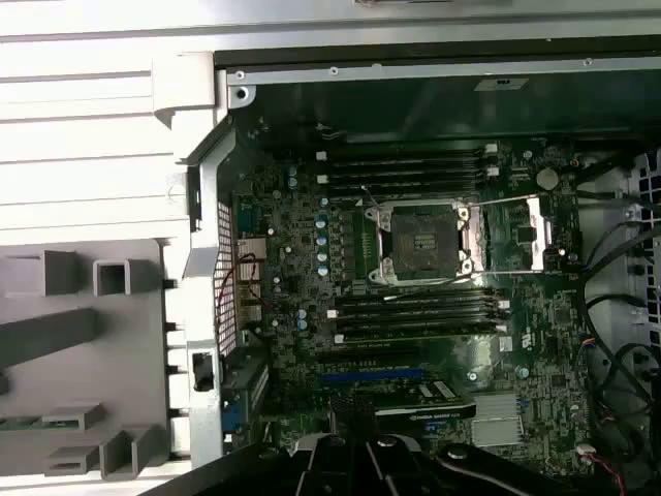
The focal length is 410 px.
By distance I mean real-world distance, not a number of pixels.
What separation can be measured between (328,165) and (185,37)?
190mm

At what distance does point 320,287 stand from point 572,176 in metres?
0.250

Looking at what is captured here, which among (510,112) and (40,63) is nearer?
(510,112)

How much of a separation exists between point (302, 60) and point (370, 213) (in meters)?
0.171

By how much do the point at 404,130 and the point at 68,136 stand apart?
1.018 ft

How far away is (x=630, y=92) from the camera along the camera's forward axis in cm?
26.7

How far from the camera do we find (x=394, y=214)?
0.362 metres

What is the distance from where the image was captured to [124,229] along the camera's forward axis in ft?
1.247

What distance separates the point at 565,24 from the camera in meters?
0.396

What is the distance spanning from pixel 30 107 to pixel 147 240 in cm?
16.9

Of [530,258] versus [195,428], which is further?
[530,258]

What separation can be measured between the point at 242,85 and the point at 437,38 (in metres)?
0.261

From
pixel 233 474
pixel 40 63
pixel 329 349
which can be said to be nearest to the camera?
pixel 233 474

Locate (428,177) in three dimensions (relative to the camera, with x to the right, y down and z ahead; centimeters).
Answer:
(8.8, -6.7, 36.4)

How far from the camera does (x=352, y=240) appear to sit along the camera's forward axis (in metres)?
0.360

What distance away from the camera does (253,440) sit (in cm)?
26.2

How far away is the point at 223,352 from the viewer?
27.3 centimetres

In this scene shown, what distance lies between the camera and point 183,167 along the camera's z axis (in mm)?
383

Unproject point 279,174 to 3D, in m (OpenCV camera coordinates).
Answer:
(-0.044, -0.069, 0.364)

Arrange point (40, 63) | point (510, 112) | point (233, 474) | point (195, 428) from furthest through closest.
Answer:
1. point (40, 63)
2. point (510, 112)
3. point (195, 428)
4. point (233, 474)

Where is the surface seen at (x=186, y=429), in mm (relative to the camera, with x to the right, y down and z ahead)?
(-131, 163, 374)

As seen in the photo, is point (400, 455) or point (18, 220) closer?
point (400, 455)

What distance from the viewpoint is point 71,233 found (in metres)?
0.379
